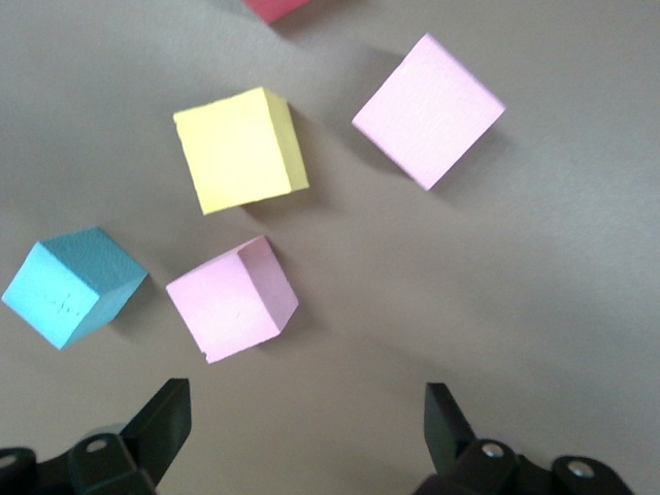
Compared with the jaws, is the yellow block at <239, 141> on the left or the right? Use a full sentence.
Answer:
Measured against the claw, the yellow block at <239, 141> lies left.
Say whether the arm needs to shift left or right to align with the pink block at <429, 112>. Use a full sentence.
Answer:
Compared with the jaws, the pink block at <429, 112> is off to the right.
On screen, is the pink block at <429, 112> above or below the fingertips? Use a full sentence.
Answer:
In the image, the pink block at <429, 112> is above the fingertips.
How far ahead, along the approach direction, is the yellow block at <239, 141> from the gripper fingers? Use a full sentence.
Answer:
Looking down the gripper's axis, the fingertips are behind the yellow block at <239, 141> by 88 millimetres.
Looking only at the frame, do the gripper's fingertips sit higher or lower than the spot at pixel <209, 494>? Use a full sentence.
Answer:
In the frame, the gripper's fingertips appear higher than the spot at pixel <209, 494>.
